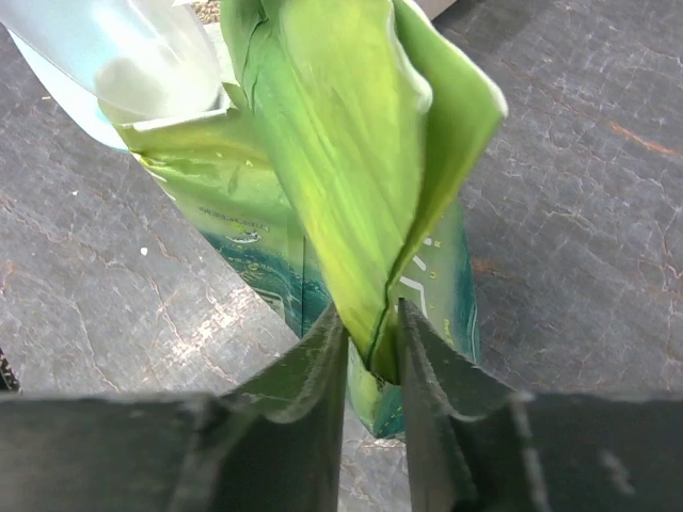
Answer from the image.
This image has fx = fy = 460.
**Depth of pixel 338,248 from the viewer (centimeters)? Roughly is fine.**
12 centimeters

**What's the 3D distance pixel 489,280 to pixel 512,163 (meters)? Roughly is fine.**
0.10 meters

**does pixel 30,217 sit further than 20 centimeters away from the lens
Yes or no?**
yes

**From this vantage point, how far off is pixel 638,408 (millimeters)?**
32 millimeters

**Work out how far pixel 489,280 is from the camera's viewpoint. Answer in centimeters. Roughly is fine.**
36 centimeters

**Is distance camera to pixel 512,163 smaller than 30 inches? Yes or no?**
yes

